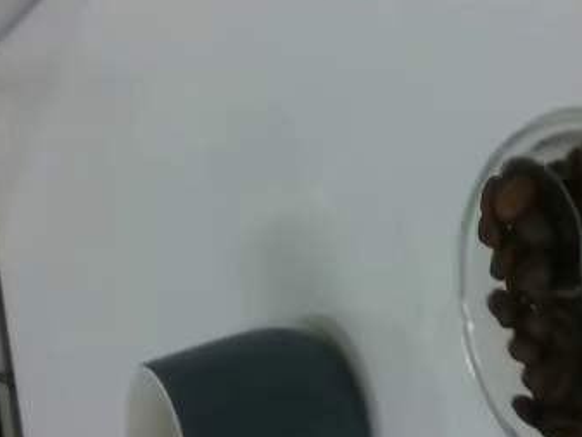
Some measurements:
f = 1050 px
[request] What's the z-distance of the spot at pixel (x=95, y=342) from the camera? Reply in plain English.
[reply] 30.6 inches from the camera.
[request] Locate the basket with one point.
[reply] The camera can't see the basket from here.
[request] Need depth of the grey cup seen at (x=254, y=436) from the camera. Reply in plain English.
[reply] 16.7 inches from the camera.
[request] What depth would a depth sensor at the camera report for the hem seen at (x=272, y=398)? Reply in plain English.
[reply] This photo doesn't show any hem.
